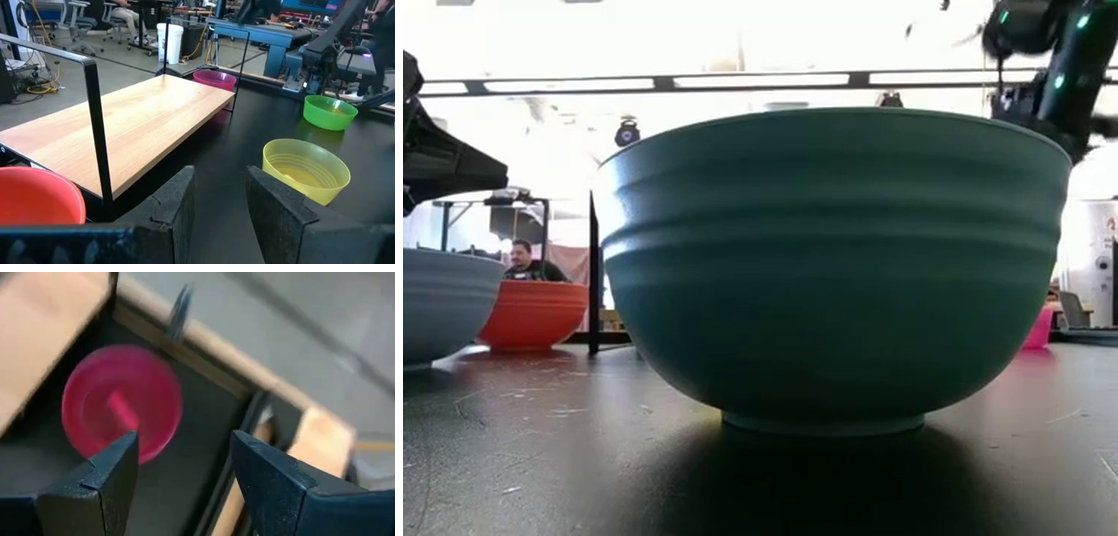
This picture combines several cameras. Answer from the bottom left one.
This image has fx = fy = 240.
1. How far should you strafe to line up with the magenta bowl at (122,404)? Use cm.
6.3 cm to the left
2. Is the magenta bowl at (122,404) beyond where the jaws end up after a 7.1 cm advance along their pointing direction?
yes
